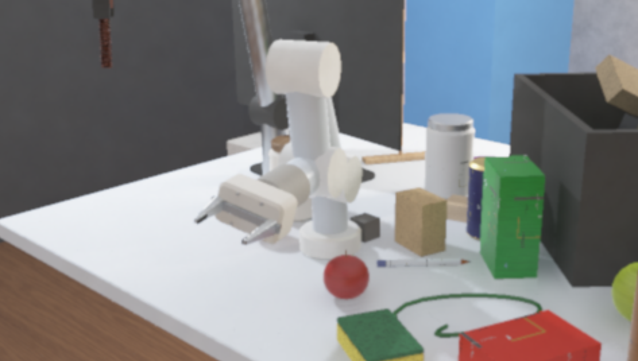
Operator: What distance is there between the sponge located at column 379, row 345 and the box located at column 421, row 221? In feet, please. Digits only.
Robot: 1.1
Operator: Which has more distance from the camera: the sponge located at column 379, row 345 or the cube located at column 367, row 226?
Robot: cube
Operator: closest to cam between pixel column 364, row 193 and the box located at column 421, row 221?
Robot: box located at column 421, row 221
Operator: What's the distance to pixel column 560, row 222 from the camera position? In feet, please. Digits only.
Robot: 3.8
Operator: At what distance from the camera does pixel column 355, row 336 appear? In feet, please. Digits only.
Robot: 3.0
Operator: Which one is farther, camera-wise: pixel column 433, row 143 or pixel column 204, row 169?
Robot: pixel column 204, row 169
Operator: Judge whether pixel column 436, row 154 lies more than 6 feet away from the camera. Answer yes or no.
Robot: No.
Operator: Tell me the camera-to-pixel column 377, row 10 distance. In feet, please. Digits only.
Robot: 4.5
